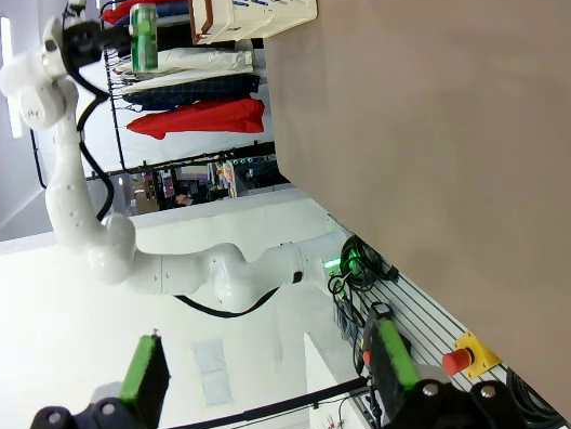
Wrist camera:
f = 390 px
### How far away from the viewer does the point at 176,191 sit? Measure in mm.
5172 mm or so.

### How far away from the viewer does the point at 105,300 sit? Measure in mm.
2023 mm or so.

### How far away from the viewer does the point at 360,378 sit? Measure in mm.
797 mm or so.

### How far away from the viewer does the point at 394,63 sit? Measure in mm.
478 mm or so.

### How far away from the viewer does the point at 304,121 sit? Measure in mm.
871 mm or so.

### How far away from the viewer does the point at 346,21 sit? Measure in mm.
571 mm or so.

